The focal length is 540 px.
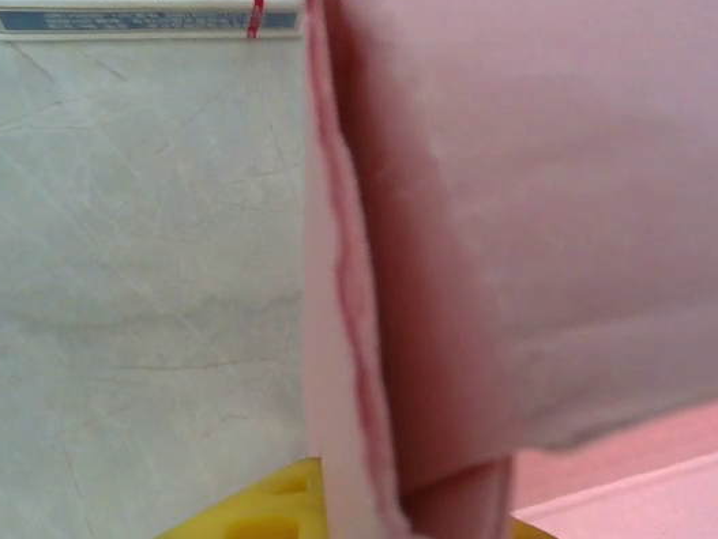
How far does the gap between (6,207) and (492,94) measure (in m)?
0.137

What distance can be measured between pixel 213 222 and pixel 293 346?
42 millimetres

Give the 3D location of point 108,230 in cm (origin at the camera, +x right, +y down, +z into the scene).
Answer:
(-6.7, -1.0, 14.2)

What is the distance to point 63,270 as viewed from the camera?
5.36 inches

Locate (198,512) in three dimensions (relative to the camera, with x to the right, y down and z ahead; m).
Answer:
(-0.042, 0.064, 0.137)

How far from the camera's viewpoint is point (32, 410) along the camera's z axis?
0.420ft

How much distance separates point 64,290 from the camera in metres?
0.135

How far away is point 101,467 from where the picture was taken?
0.131 metres

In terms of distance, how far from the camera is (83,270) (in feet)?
0.452

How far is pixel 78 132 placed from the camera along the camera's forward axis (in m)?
0.143

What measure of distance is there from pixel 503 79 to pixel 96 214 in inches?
4.84

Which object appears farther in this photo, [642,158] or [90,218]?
[642,158]

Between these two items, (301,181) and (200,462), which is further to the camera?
(301,181)

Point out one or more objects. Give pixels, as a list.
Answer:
- paper box (432,233)

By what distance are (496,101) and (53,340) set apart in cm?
13.8

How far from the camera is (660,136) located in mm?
166

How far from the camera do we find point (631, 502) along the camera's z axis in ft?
0.420

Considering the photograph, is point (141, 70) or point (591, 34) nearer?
point (141, 70)
